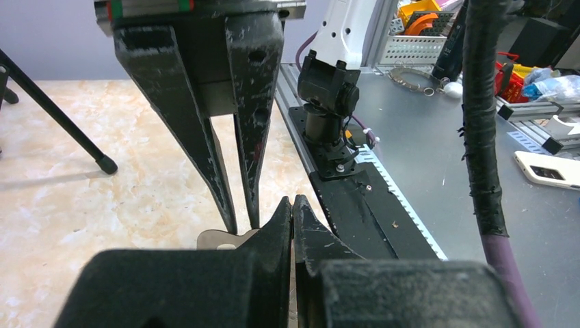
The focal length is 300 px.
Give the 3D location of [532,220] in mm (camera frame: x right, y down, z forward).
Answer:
(364, 86, 447)

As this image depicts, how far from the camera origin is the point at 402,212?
421 mm

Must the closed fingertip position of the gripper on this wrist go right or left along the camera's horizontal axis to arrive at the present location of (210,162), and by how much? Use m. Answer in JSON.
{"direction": "left", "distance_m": 0.043}

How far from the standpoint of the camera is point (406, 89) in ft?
2.395

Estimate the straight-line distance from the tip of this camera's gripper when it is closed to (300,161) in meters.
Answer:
0.338

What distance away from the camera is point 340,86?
1.336ft

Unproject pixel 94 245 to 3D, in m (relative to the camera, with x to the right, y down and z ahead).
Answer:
(-0.227, 0.093, 0.332)

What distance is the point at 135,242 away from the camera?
34.2cm

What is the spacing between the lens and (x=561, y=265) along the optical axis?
390mm

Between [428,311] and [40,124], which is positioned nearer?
[428,311]

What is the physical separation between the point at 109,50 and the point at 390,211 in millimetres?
638

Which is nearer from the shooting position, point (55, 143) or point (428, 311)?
point (428, 311)

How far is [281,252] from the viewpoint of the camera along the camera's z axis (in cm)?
7.9

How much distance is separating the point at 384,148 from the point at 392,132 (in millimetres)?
60

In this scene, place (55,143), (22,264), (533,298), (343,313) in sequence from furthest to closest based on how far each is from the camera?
(55,143), (533,298), (22,264), (343,313)

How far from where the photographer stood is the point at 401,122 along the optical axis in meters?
0.611

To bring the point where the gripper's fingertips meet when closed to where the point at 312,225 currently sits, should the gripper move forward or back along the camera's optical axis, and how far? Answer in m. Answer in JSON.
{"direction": "back", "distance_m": 0.044}

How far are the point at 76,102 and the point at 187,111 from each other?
0.533m

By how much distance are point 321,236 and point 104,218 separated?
361 millimetres

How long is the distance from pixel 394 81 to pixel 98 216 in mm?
691

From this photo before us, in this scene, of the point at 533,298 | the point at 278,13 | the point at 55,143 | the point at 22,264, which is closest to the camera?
the point at 278,13

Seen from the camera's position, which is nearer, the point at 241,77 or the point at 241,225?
the point at 241,77

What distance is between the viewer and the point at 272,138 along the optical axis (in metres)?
0.524

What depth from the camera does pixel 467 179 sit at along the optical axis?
1.647 ft

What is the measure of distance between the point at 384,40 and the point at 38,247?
2.647 feet

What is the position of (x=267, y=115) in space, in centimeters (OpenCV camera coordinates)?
(-1.3, -2.3, 14.3)

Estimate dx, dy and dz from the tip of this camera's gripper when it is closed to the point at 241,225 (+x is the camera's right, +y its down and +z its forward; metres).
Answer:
(-0.068, 0.059, 0.228)
